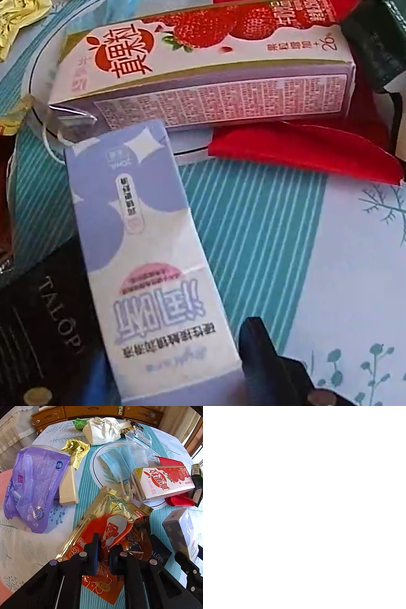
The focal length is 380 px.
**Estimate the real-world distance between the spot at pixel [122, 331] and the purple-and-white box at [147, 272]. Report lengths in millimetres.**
18 millimetres

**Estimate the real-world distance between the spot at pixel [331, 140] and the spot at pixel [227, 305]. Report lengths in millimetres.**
86 millimetres

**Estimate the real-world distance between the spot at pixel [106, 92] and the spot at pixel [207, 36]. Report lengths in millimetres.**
51 millimetres

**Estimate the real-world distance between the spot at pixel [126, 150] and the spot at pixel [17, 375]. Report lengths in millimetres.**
107 millimetres

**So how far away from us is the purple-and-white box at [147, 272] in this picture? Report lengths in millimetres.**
105 millimetres

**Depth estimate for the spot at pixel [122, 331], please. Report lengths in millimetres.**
99 millimetres

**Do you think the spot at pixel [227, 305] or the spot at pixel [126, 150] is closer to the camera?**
the spot at pixel [126, 150]

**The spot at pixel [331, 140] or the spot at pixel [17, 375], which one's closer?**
the spot at pixel [17, 375]

